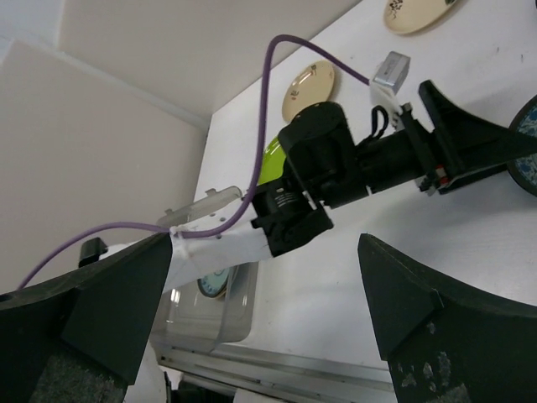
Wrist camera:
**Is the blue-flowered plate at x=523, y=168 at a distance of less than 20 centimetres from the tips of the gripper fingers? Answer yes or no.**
No.

